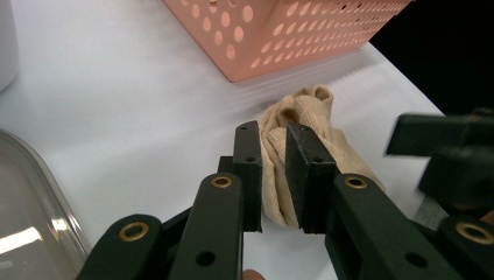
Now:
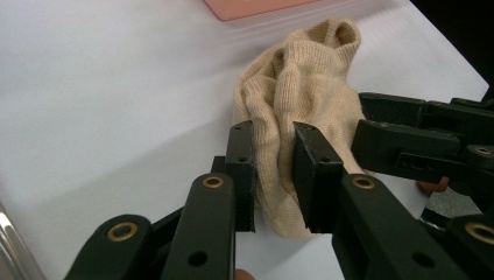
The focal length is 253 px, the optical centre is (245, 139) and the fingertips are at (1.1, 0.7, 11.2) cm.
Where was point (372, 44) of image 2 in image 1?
[355, 98]
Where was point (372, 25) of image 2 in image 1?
[353, 80]
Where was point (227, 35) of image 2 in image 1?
[236, 93]
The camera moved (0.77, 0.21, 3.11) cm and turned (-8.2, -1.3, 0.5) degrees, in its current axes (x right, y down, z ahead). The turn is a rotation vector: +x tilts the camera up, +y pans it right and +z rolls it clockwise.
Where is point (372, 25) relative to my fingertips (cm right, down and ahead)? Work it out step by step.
In image 1: (353, 80)
Lens distortion: small, but there's too little parallax to triangulate reliably
Estimated depth ≈ 25.6 cm
Right of the camera ≈ 13.0 cm
Down from the camera ≈ -11.7 cm
From the fingertips = (right, down, depth) - fingertips = (13.0, -11.7, 25.6) - (1.1, 0.7, 11.2) = (11.9, -12.4, 14.4) cm
Between the fingers? no
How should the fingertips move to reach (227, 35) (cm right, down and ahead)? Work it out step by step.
In image 1: (236, 93)
Lens distortion: small, but there's too little parallax to triangulate reliably
Estimated depth ≈ 15.4 cm
Right of the camera = (x - centre x) * depth / focal length = (227 - 245) * 15.4 / 253 = -1.1 cm
Down from the camera = (y - centre y) * depth / focal length = (35 - 139) * 15.4 / 253 = -6.3 cm
From the fingertips = (right, down, depth) - fingertips = (-1.1, -6.3, 15.4) - (1.1, 0.7, 11.2) = (-2.2, -7.0, 4.2) cm
Between the fingers? no
